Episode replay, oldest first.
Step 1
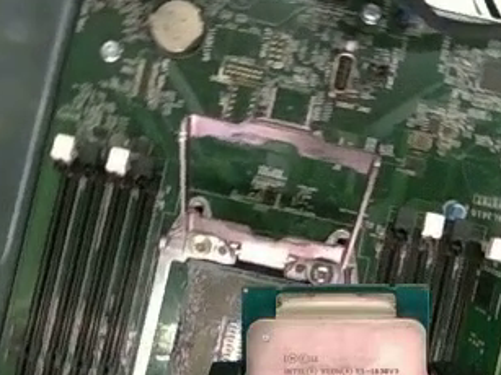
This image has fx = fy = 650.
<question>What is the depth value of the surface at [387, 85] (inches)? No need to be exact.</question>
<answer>10</answer>
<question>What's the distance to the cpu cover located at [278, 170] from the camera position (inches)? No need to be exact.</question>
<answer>10</answer>
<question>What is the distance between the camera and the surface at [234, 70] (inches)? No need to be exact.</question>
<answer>10</answer>
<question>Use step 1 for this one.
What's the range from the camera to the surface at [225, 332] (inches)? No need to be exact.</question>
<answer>10</answer>
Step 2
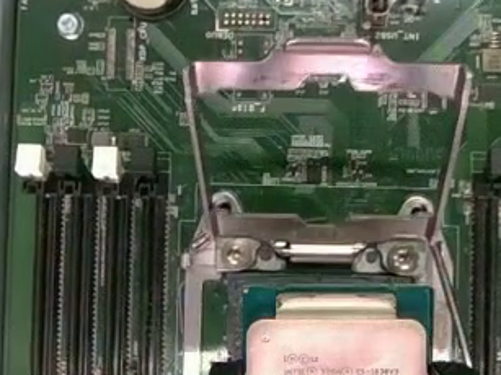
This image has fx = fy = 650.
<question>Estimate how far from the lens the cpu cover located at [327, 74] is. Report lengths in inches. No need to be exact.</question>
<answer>7</answer>
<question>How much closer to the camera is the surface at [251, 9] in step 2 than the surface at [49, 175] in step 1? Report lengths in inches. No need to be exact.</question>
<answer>3</answer>
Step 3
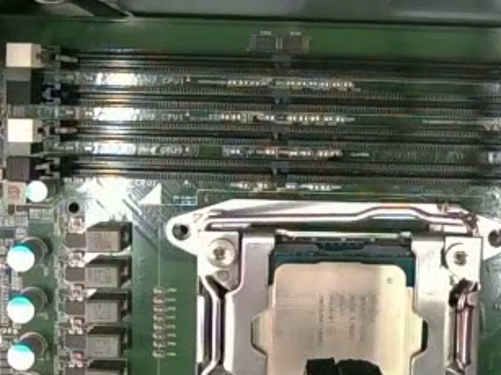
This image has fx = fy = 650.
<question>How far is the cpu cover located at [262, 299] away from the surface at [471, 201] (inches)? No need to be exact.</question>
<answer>3</answer>
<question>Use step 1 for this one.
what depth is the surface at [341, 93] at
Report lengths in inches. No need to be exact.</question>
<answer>10</answer>
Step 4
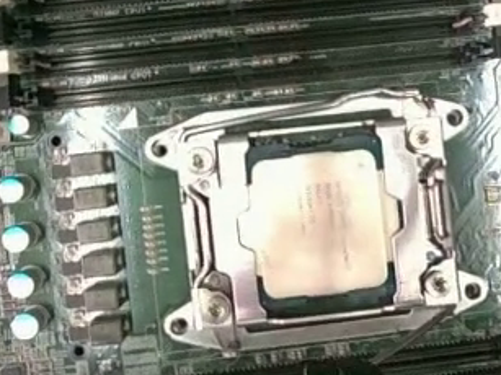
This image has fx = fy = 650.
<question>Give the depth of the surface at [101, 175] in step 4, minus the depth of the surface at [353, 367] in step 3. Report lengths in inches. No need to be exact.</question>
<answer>2</answer>
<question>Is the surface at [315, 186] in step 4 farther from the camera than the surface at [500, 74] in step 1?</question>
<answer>no</answer>
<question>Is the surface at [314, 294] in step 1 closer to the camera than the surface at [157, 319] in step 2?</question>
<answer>yes</answer>
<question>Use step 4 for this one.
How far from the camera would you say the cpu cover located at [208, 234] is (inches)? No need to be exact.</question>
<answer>8</answer>
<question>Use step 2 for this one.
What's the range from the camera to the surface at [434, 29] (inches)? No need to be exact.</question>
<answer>7</answer>
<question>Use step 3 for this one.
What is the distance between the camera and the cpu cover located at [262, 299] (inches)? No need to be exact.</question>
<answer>7</answer>
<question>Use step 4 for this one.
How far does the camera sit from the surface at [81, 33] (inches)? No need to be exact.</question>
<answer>8</answer>
